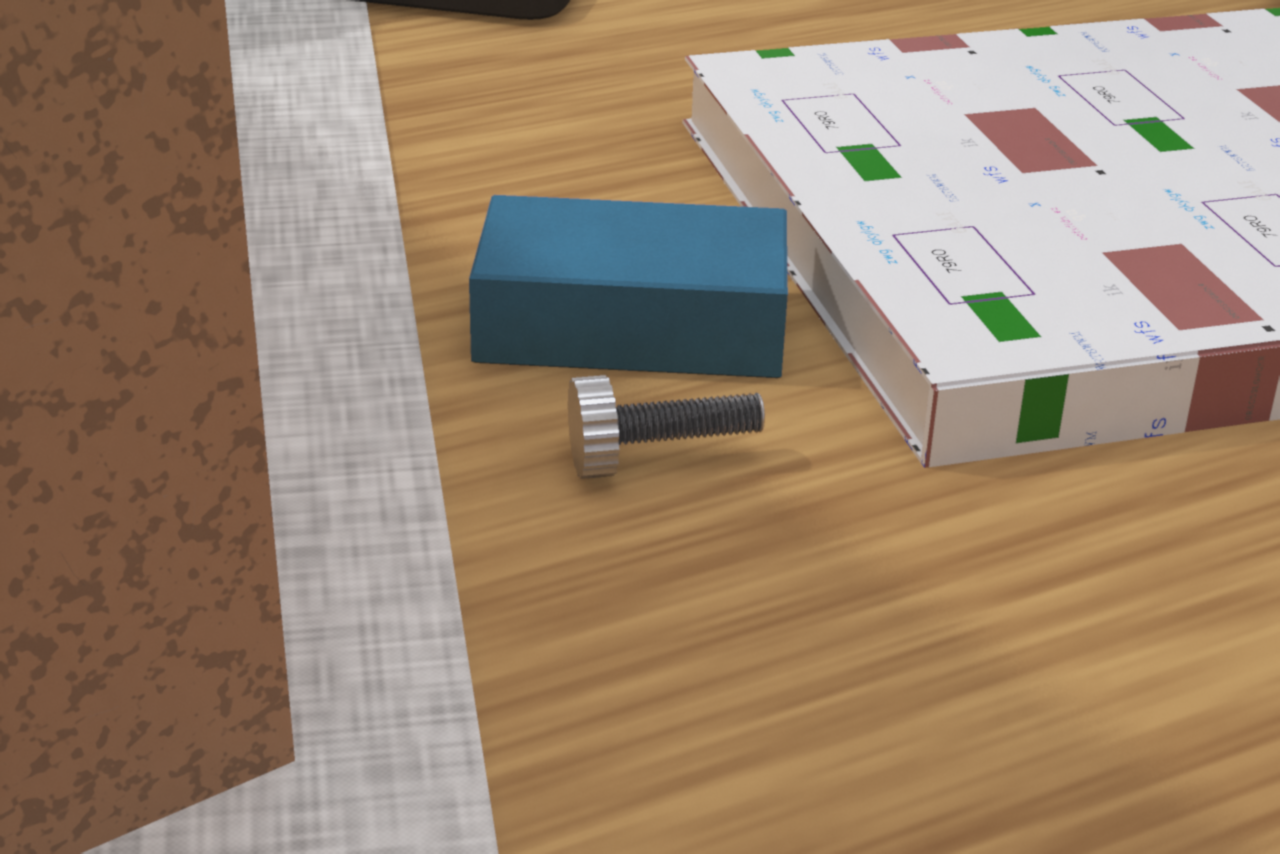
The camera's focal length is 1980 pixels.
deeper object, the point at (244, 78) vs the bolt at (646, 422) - The point at (244, 78).
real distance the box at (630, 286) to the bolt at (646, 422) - 3.8 cm.
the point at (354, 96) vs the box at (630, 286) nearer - The box at (630, 286).
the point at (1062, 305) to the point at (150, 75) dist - 21.8 cm.
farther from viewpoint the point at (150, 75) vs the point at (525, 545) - The point at (525, 545).
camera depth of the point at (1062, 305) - 40.1 cm.
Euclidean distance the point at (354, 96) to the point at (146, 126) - 28.6 cm.
